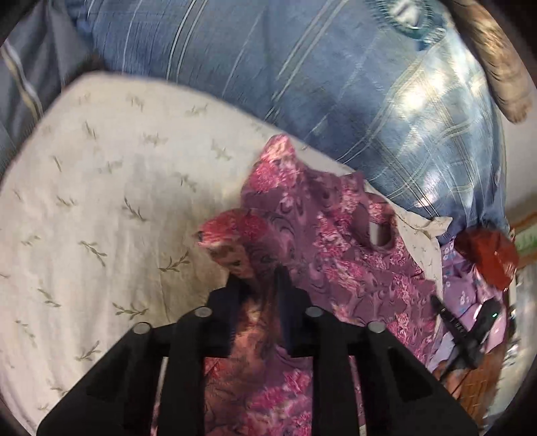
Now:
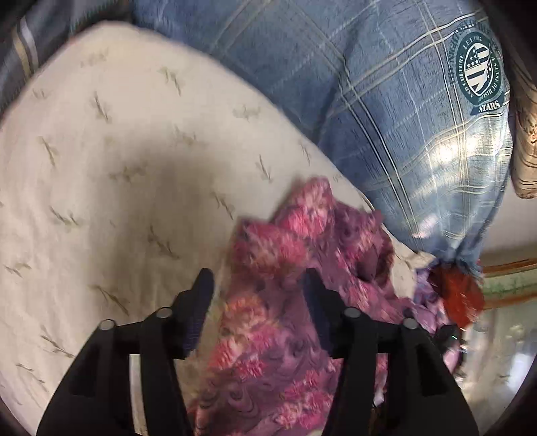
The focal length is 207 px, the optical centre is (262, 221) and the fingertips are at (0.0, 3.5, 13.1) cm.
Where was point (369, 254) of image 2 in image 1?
[358, 213]
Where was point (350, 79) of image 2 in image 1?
[280, 59]
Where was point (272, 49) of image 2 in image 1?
[210, 60]
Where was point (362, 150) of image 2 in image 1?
[324, 120]
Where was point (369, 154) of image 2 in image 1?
[332, 121]
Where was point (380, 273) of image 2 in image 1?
[388, 241]
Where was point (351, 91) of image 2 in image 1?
[286, 69]
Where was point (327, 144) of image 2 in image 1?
[287, 123]
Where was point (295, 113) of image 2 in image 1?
[249, 106]
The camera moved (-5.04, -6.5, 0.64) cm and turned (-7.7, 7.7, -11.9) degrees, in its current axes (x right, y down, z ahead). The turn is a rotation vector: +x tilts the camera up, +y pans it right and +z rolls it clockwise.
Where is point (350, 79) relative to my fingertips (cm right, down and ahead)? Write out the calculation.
In image 1: (280, 59)
Lens distortion: too large to triangulate
Depth ≈ 16.5 cm
Right of the camera ≈ 9.2 cm
Down from the camera ≈ -15.0 cm
Offset = (right, down, depth) - fingertips = (9.2, -15.0, 16.5) - (0.0, 3.5, 13.1) = (9.2, -18.5, 3.4) cm
Between the fingers? no
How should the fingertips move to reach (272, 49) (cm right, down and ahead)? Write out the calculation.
In image 1: (210, 60)
Lens distortion: too large to triangulate
Depth ≈ 14.1 cm
Right of the camera ≈ 0.9 cm
Down from the camera ≈ -15.9 cm
Offset = (right, down, depth) - fingertips = (0.9, -15.9, 14.1) - (0.0, 3.5, 13.1) = (0.9, -19.4, 1.0) cm
Between the fingers? no
